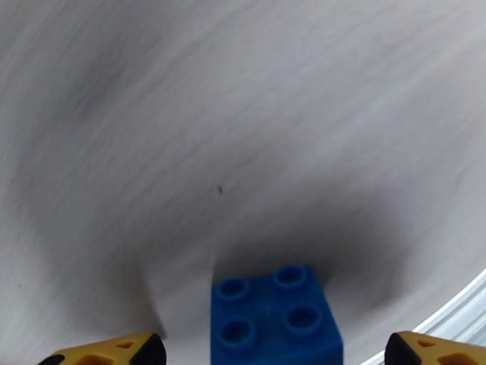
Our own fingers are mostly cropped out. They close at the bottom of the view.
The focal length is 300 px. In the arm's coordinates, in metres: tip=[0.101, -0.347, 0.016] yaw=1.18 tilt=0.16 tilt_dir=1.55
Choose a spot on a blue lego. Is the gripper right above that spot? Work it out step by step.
Blue lego: pixel (276, 335)
Going straight down, the gripper lands at: (267, 334)
Error right in the picture ≈ -0.002 m
Error up in the picture ≈ 0.029 m
Picture right, in the arm's axes = (cos(yaw), sin(yaw)) = (cos(1.18), sin(1.18)) = (0.381, 0.925)
Picture up, in the arm's axes = (-sin(yaw), cos(yaw)) = (-0.925, 0.381)
Move = error right * picture right + error up * picture up = -0.002 * (0.381, 0.925) + 0.029 * (-0.925, 0.381) = (-0.028, 0.009) m
Goal = tip + move = (0.101, -0.347) + (-0.028, 0.009) = (0.073, -0.338) m
Length of the move = sqrt((-0.028)^2 + 0.009^2) = 0.029 m
Lined up (within 0.02 m)? 0.029 >= 0.02, so no
